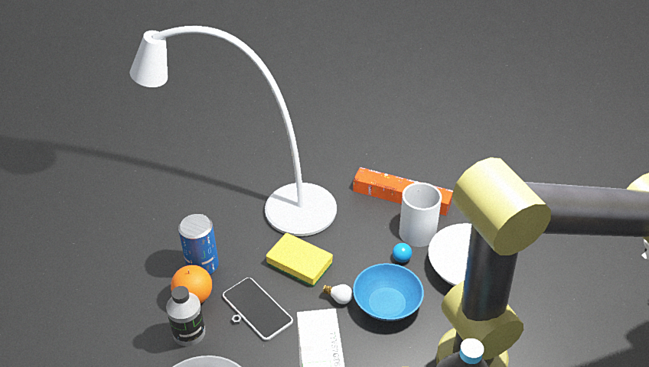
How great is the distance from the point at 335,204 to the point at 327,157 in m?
0.176

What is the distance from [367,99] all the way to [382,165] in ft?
0.849

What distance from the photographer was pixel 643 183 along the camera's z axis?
1.143m

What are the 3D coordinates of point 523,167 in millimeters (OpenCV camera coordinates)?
(466, -37, 1700)

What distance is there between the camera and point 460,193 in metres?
1.029

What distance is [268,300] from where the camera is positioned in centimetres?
141.2

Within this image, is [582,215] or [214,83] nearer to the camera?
[582,215]

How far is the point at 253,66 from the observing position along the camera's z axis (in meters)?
2.011

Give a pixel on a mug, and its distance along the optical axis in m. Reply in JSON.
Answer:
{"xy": [417, 219], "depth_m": 1.467}

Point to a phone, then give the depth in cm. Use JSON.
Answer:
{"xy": [257, 309], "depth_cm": 139.6}

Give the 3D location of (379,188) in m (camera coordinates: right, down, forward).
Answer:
(0.123, 0.011, 1.606)

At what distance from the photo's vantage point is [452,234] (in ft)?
4.941

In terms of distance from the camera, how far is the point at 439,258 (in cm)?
147.8

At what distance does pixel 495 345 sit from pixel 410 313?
0.653 feet

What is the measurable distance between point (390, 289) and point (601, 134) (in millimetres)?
732

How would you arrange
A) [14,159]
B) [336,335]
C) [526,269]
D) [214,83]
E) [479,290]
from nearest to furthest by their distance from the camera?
[336,335]
[479,290]
[526,269]
[14,159]
[214,83]

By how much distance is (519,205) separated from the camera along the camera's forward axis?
0.963 metres

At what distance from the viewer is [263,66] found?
134.3 cm

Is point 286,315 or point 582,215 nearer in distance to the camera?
point 582,215
